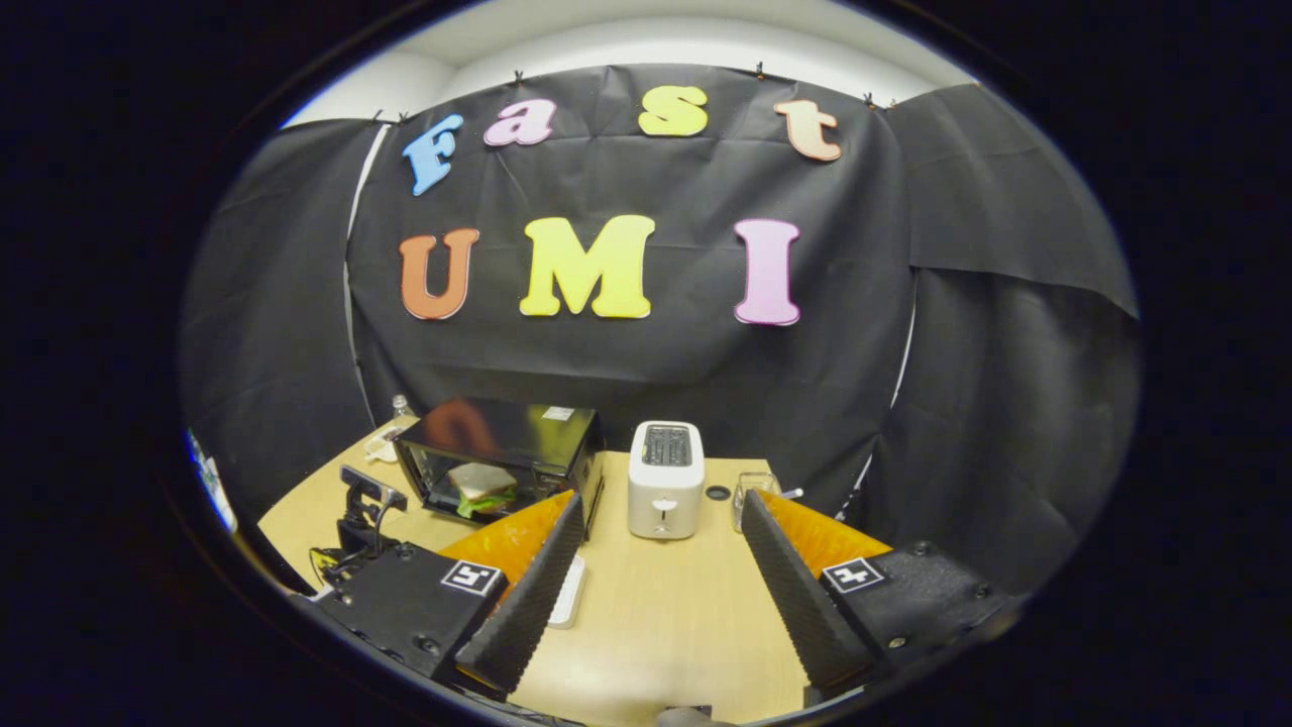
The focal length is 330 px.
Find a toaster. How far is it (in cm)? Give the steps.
Position in the image: (664, 493)
Endpoints: (629, 480), (704, 480)
Apparent size = 704 − 629 = 75 px
Actual size ≈ 11.1 cm
Depth = focal length × actual size / apparent size = 330 × 11.1 / 75 = 48.8 cm
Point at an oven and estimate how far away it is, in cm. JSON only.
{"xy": [500, 464], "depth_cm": 41.6}
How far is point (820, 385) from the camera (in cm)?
79.2
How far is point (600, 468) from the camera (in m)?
0.612
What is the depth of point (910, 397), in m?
0.692
